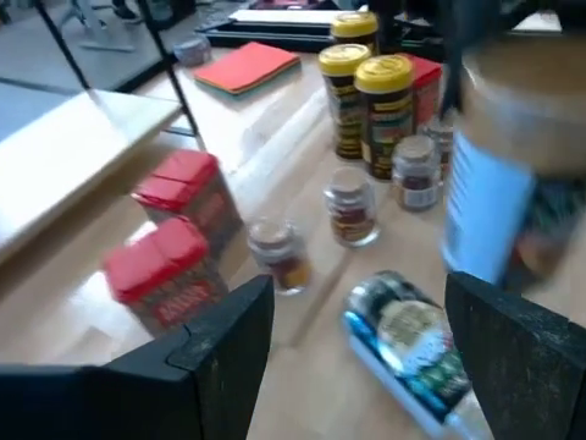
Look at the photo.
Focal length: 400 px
> Moving leftward in the image from the tan-lidded seasoning jar at (349, 197), is the gripper heading toward or away from the tan lid at (556, 89)? Answer in JSON.
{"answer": "away from"}
> Is the tan lid at (556, 89) lost if only the right half of the frame is kept? Answer in JSON.
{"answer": "no"}
> For a time-of-flight sensor at the lens, would the tan-lidded seasoning jar at (349, 197) or the tan lid at (556, 89) return its echo later? Answer the tan-lidded seasoning jar at (349, 197) or the tan lid at (556, 89). Answer in JSON.
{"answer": "the tan-lidded seasoning jar"}
> Does the tan lid at (556, 89) fail to be nearer the camera than the tan-lidded seasoning jar at (349, 197)? Answer in JSON.
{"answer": "no"}
